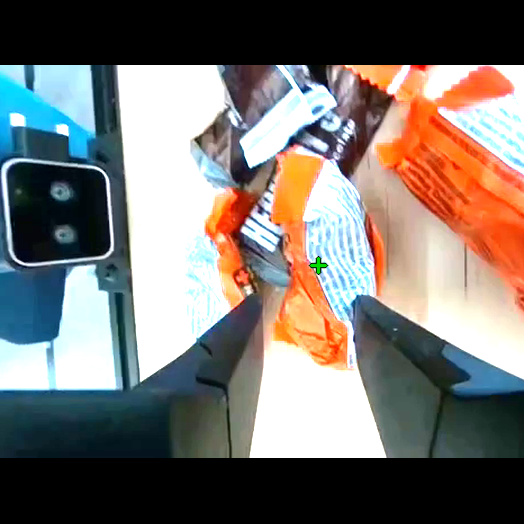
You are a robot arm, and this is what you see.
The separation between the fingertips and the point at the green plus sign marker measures 1.6 cm.
